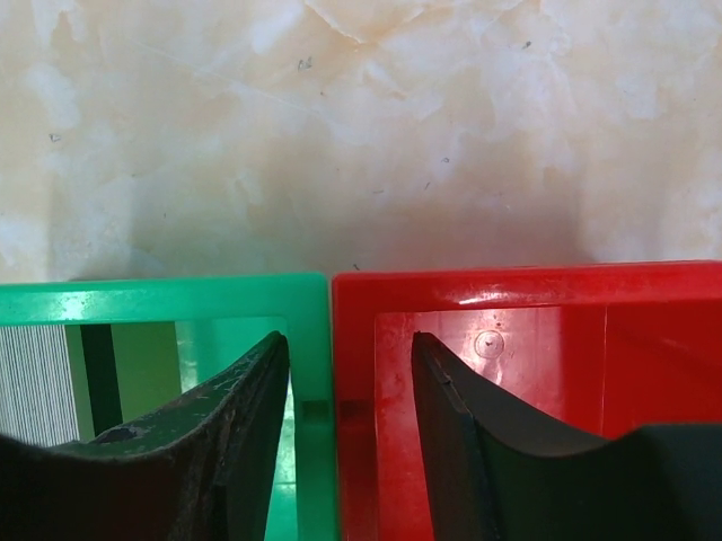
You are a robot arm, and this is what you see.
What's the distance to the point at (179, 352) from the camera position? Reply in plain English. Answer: The estimated depth of the point at (179, 352) from the camera is 19.6 centimetres.
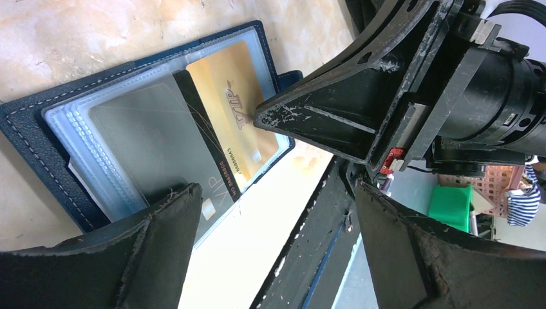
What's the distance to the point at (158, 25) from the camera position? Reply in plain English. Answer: The estimated depth of the point at (158, 25) from the camera is 14.7 centimetres.
